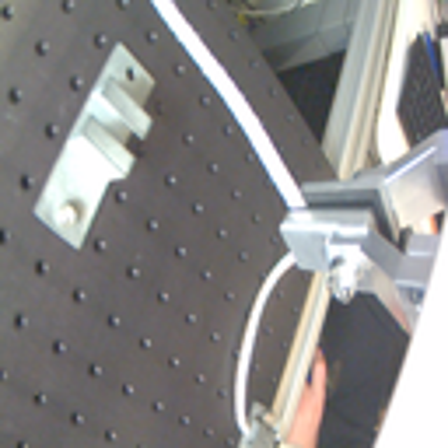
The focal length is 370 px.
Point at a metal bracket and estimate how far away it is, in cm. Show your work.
Position in the image: (96, 155)
Edge pixels: (71, 131), (134, 163)
Size in pixels = √((134 - 71)² + (163 - 131)²) = 71 px
True size ≈ 3.5 cm
Distance = focal length · true size / size in pixels = 370 · 3.5 / 71 = 18.2 cm
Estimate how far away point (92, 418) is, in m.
0.209
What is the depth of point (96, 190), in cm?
20.5
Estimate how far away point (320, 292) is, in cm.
34.5
